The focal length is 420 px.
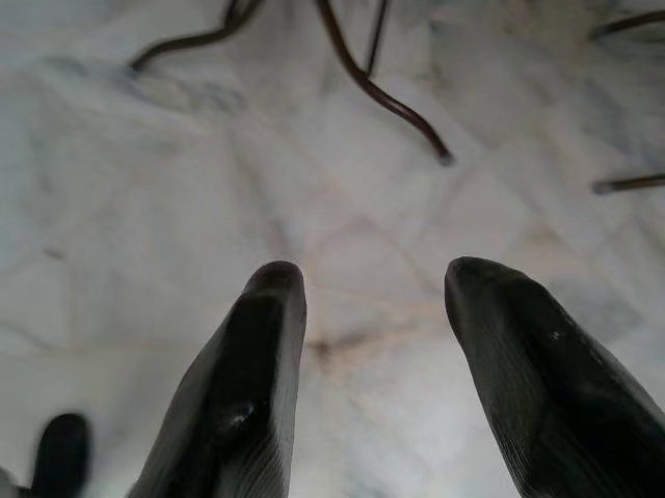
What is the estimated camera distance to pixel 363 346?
2.333ft

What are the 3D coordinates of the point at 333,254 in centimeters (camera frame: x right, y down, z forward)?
(-0.3, 1.6, 76.2)

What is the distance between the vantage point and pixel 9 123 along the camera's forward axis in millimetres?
804

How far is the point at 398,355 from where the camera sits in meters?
0.71

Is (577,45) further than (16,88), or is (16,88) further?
(577,45)

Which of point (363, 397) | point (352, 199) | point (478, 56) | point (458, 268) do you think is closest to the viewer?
point (458, 268)

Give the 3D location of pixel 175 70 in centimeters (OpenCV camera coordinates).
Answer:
(-32.1, -35.4, 84.0)

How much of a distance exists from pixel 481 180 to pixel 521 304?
32.33 inches

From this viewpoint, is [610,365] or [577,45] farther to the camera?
[577,45]

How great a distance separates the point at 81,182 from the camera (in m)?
0.79

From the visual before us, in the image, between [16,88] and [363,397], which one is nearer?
[363,397]

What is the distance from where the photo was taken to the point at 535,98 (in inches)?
35.42

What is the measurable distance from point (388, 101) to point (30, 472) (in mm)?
787

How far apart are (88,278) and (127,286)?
0.07 meters

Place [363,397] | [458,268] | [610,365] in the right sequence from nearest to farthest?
[610,365], [458,268], [363,397]

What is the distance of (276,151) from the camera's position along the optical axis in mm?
809

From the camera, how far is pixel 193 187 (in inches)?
30.93

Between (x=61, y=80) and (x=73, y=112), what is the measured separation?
0.243 ft

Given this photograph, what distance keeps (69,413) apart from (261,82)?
667 millimetres

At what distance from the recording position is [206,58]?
84.8 cm

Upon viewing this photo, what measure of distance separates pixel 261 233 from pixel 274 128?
21.8 centimetres

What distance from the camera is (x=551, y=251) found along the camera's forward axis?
815 mm

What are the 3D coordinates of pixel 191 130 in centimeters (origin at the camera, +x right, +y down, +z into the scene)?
(-27.7, -22.5, 81.1)
